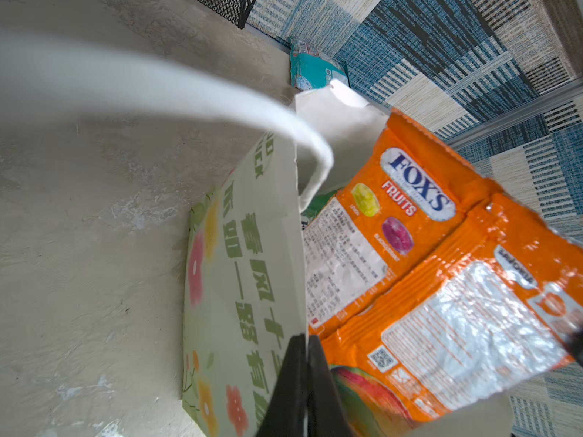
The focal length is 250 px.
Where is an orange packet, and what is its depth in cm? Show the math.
Position in the image: (470, 327)
Opposite edges: (450, 235), (513, 385)
Apparent span = √((513 - 450)² + (385 - 235)²) = 163 px
Real span ≈ 7.9 cm
Depth = focal length · real span / apparent span = 250 · 7.9 / 163 = 12.1 cm
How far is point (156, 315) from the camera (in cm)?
27.7
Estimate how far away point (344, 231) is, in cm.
15.5
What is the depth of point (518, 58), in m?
0.58
